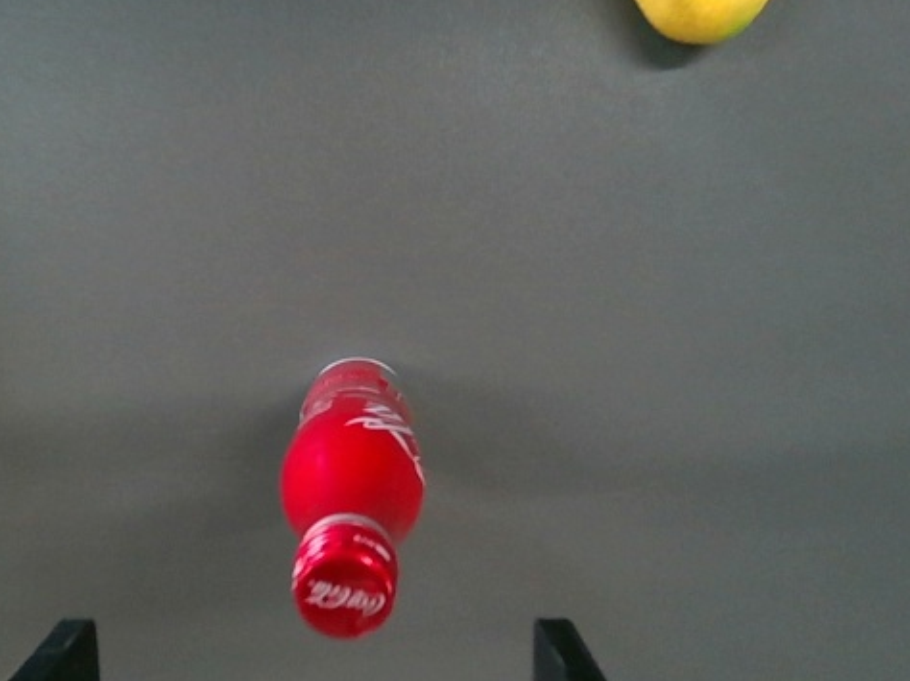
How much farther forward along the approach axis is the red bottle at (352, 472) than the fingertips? 6.0 cm
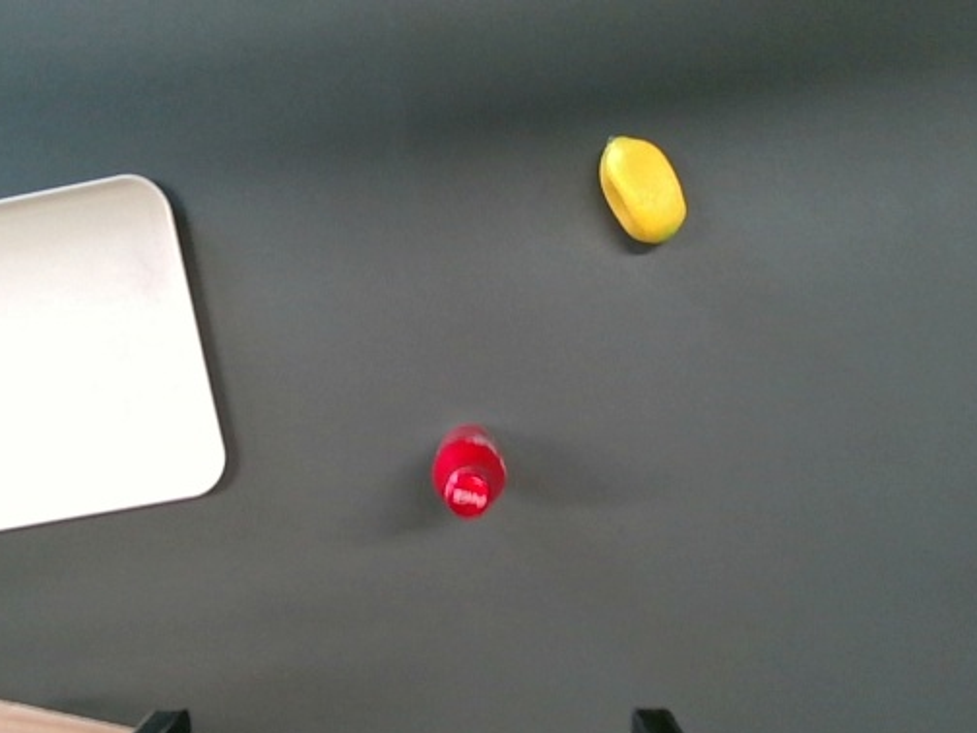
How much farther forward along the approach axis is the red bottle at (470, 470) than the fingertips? 30.8 cm
